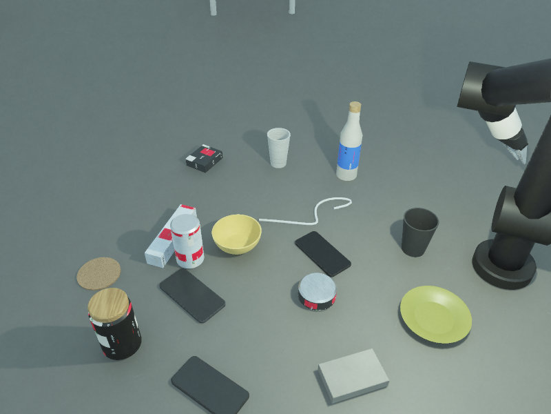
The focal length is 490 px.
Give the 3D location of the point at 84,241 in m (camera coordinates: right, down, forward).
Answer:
(-0.478, 0.087, 1.228)

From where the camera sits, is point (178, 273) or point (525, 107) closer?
point (178, 273)

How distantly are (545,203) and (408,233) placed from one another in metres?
0.296

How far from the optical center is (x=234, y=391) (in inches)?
36.43

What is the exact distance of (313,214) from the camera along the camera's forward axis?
1308mm

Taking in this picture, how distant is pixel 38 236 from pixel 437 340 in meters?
0.981

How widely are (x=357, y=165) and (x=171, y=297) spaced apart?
2.096 ft

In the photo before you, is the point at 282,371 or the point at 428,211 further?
the point at 428,211

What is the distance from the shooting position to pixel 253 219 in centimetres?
122.2

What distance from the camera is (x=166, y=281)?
1.124m

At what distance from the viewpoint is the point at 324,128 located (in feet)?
5.330

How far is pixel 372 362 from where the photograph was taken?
3.143 feet

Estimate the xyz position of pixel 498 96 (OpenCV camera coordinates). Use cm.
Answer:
(46.0, -22.7, 101.1)

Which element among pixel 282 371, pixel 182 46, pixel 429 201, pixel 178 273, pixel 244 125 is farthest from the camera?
pixel 182 46

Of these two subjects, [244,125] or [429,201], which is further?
[244,125]

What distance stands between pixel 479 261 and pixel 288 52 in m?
1.279

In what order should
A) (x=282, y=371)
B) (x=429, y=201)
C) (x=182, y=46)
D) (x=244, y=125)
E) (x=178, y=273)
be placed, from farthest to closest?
(x=182, y=46), (x=244, y=125), (x=429, y=201), (x=178, y=273), (x=282, y=371)

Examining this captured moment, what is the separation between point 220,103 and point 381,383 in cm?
114.2

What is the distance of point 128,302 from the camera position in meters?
0.927

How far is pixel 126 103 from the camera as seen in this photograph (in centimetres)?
173.8

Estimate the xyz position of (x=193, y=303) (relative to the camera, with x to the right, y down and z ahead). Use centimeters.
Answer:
(-18.1, 21.1, 107.8)

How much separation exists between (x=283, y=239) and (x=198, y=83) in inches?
34.47

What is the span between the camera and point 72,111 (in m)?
1.697
